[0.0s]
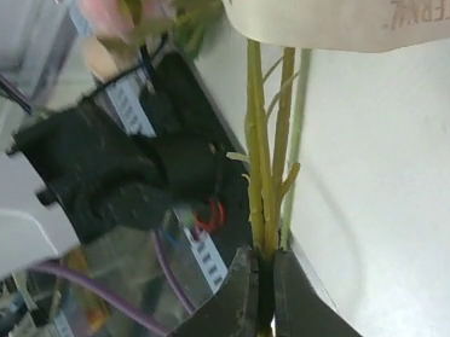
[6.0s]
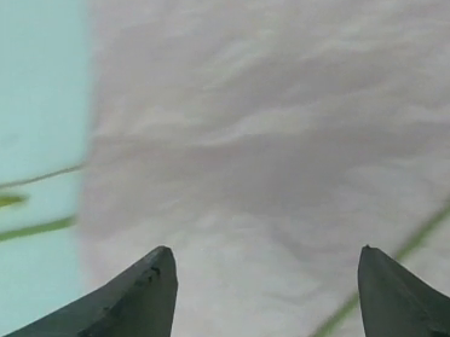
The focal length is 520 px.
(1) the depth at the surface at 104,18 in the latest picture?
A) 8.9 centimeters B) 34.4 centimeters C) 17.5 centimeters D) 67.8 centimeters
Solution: B
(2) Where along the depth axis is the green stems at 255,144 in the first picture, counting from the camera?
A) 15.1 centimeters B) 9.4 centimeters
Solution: A
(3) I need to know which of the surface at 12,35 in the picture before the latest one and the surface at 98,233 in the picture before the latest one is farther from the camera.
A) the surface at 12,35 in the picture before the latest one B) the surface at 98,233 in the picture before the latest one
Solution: A
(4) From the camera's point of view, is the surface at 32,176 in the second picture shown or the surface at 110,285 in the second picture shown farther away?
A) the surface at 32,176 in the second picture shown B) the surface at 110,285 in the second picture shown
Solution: A
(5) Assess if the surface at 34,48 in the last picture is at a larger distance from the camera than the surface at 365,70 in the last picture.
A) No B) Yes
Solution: B
